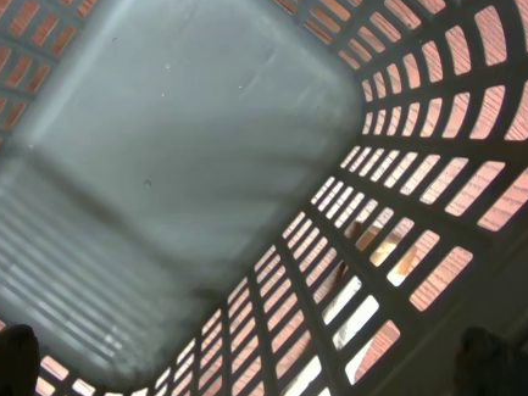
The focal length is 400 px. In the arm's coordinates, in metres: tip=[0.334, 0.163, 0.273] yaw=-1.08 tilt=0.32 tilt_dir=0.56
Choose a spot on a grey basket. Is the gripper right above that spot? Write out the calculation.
Grey basket: pixel (443, 238)
Going straight down, the gripper lands at: (245, 207)
Error right in the image ≈ 0.078 m
Error up in the image ≈ 0.015 m, after correcting for the viewing angle (in raw pixels, the point is below the landing spot)
Image right, in the arm's axes = (cos(yaw), sin(yaw)) = (cos(-1.08), sin(-1.08)) = (0.471, -0.882)
Image up, in the arm's axes = (-sin(yaw), cos(yaw)) = (0.882, 0.471)
Move = error right · image right + error up · image up = 0.078 · (0.471, -0.882) + 0.015 · (0.882, 0.471) = (0.050, -0.062) m
New position = tip + move = (0.334, 0.163) + (0.050, -0.062) = (0.384, 0.101) m
Length of the move = √(0.050² + (-0.062)²) = 0.080 m
Lined up (within 0.02 m)? 0.080 ≥ 0.02, so no
